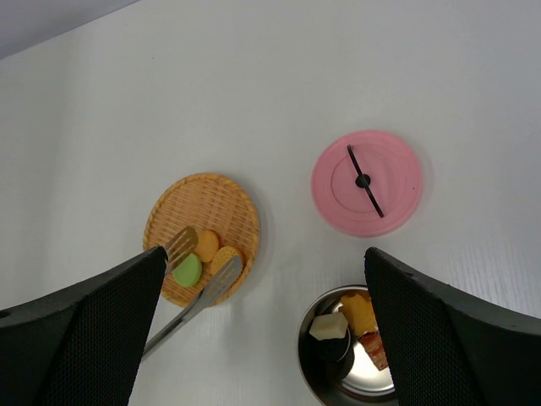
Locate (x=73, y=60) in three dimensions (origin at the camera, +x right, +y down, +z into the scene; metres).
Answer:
(-0.403, -0.297, 0.668)

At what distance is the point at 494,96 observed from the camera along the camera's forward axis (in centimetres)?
35.3

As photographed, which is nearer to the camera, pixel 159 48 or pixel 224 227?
pixel 224 227

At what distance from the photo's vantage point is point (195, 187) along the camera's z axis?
1.504ft

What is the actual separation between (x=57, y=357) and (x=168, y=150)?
0.470 meters

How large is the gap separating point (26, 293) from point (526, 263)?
28.51 inches

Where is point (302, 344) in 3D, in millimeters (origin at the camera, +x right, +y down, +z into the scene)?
(32, 139, 331)

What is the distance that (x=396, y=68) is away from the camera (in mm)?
402

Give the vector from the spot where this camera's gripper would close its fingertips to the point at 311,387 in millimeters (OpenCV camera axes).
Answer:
(43, 154, 165)

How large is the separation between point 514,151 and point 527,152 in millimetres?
11

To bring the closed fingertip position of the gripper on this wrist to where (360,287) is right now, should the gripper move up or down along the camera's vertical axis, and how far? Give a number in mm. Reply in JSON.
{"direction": "down", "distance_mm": 56}

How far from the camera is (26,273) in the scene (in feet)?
1.908

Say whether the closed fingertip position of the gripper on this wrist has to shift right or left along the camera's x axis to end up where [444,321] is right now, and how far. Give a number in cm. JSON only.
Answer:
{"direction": "right", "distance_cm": 4.7}

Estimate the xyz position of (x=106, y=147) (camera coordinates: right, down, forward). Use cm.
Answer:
(-28.6, -10.1, 57.2)

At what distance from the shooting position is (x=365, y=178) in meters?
0.374

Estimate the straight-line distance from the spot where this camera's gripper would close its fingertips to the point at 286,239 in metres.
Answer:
0.263

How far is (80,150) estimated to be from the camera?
59.6 centimetres

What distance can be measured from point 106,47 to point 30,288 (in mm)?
465

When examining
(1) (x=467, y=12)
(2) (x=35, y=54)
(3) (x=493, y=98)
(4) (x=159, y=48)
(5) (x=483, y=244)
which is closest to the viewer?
(5) (x=483, y=244)

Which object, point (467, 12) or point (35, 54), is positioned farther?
point (35, 54)

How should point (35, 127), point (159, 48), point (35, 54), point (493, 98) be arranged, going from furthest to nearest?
1. point (35, 54)
2. point (35, 127)
3. point (159, 48)
4. point (493, 98)

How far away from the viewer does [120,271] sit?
0.360ft

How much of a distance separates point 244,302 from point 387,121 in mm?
280

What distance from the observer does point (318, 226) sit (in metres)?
0.398

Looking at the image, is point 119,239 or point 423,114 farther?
point 119,239

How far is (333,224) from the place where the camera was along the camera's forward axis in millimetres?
383

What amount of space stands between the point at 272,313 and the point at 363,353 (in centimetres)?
11.1
